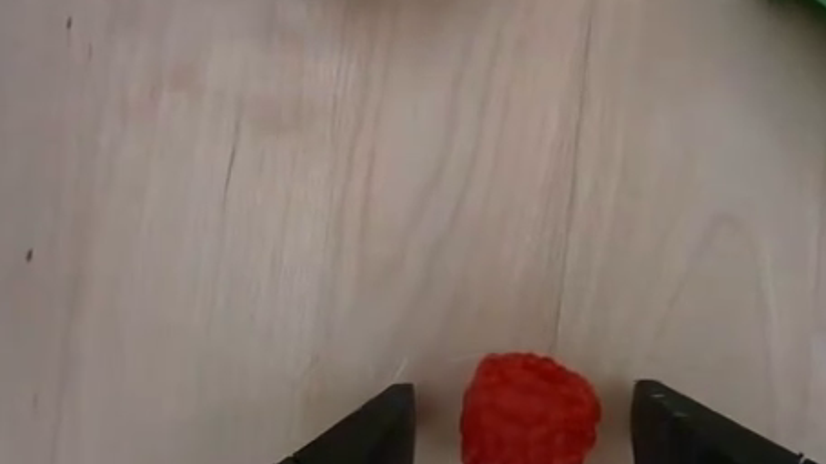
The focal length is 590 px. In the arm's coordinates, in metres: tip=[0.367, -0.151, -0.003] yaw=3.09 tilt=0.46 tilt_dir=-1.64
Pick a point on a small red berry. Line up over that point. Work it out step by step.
Small red berry: pixel (530, 428)
Going straight down, the gripper lands at: (509, 410)
Error right in the image: about 0.002 m
Error up in the image: about -0.002 m
Image right, in the arm's axes = (cos(yaw), sin(yaw)) = (cos(3.09), sin(3.09)) = (-0.999, 0.052)
Image up, in the arm's axes = (-sin(yaw), cos(yaw)) = (-0.052, -0.999)
Move = error right * image right + error up * image up = 0.002 * (-0.999, 0.052) + (-0.002) * (-0.052, -0.999) = (-0.002, 0.002) m
Target = tip + move = (0.367, -0.151) + (-0.002, 0.002) = (0.365, -0.149) m
Length of the move = sqrt((-0.002)^2 + 0.002^2) = 0.003 m
Lined up already (within 0.02 m)? 0.003 < 0.02, so yes
